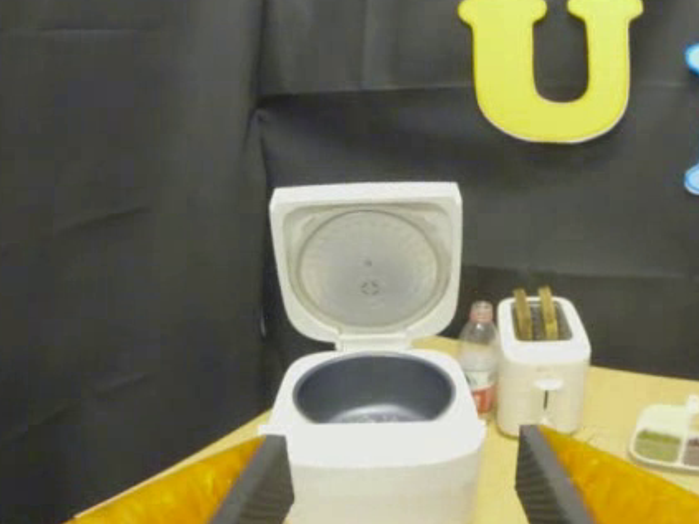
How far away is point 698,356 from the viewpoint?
0.907 metres

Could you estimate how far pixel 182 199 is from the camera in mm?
1166

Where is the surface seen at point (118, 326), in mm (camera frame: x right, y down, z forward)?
(-503, 168, 1064)

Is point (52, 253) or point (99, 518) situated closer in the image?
point (99, 518)

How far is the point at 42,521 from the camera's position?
2.900 feet

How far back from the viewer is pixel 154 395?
115.8cm

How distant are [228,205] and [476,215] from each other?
60.7 centimetres

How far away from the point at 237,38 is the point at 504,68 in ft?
2.243

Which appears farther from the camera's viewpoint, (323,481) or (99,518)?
(323,481)

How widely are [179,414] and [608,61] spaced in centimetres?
131.1

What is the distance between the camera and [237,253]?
4.366 feet

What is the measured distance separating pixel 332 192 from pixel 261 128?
74.5 centimetres

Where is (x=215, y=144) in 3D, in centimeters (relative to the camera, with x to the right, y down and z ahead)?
(-33.0, -31.5, 122.2)

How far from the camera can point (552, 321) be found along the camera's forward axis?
0.800 metres

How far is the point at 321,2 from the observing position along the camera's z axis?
3.840 ft

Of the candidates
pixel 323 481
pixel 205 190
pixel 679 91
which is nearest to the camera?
pixel 323 481

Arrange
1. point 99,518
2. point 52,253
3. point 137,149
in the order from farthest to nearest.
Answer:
1. point 137,149
2. point 52,253
3. point 99,518

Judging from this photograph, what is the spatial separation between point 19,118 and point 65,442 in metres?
0.744

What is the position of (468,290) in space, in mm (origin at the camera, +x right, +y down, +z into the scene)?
(264, 74, 1156)

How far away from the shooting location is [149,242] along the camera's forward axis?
1.110 meters

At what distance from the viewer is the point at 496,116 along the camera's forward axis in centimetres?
100.7

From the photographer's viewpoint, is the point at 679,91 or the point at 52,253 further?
the point at 52,253

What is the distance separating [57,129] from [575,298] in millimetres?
1113
